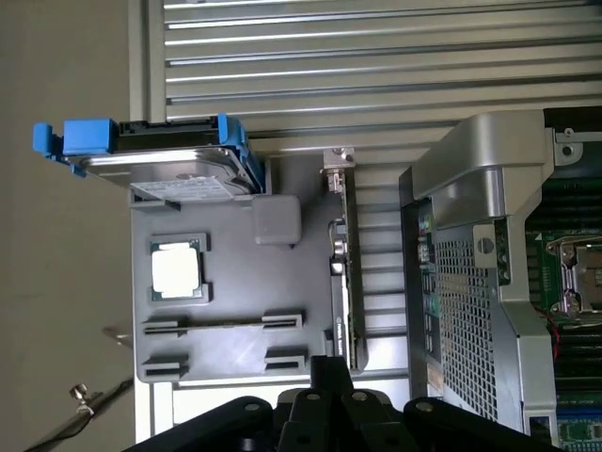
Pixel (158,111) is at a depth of 370mm.
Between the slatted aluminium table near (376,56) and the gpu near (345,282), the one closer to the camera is the gpu.
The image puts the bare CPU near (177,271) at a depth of 336mm.
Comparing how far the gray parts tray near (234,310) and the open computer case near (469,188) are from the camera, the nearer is the open computer case.
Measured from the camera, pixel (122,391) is 610mm away.
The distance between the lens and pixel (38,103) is 1227mm.
